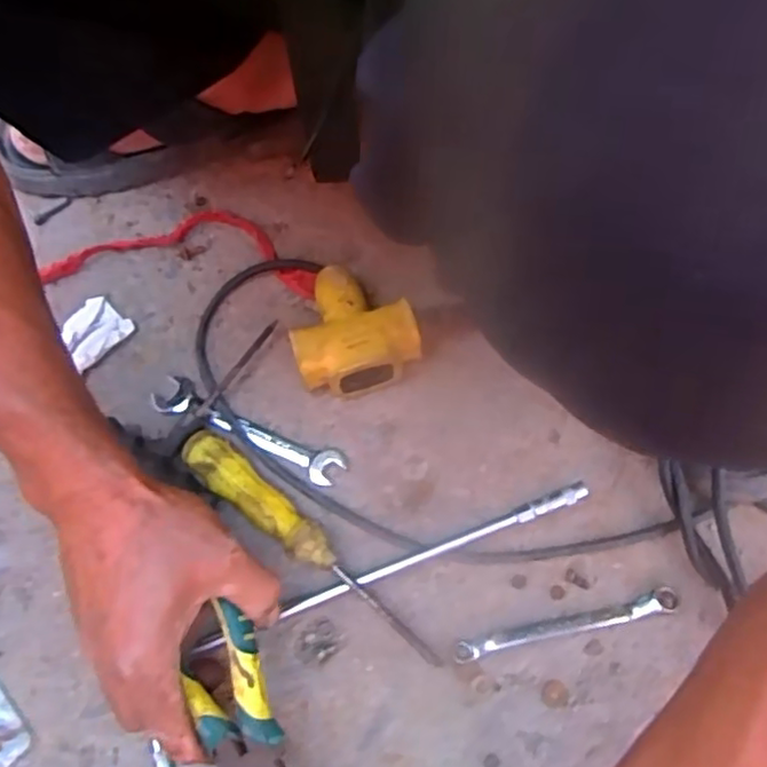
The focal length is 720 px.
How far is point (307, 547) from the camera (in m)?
0.426
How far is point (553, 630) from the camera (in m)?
0.427
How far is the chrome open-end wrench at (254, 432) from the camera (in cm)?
48.3
